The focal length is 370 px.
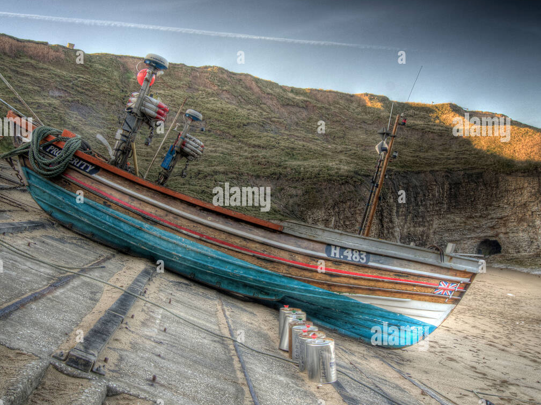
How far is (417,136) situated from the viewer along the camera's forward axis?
151 feet

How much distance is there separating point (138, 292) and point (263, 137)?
102ft

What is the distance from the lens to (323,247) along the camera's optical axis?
7.62 metres

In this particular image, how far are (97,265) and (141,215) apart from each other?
171 centimetres

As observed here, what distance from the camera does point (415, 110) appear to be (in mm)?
58738

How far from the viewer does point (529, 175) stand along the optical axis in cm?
2972

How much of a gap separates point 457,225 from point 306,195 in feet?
40.7

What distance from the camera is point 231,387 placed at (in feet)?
11.0

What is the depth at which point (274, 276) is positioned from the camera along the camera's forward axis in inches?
296

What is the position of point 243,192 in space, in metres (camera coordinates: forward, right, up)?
(25.77, -1.92, 0.67)

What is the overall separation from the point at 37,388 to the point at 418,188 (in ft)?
94.6

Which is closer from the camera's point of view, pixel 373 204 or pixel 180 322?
pixel 180 322

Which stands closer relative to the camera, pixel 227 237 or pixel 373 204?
pixel 227 237

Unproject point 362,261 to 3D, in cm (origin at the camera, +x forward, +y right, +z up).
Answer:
(770, 186, -122)

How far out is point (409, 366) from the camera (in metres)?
7.25

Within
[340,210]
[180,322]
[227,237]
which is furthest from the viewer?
[340,210]

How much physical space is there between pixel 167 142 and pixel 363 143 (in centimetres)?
2225

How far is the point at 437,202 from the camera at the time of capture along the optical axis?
2834cm

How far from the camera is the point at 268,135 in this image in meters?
36.5

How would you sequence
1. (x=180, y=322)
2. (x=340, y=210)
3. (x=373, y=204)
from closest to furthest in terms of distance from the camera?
(x=180, y=322), (x=373, y=204), (x=340, y=210)

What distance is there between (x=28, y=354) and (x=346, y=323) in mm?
6805

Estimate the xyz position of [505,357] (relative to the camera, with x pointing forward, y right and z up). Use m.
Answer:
(9.19, 5.61, -3.72)
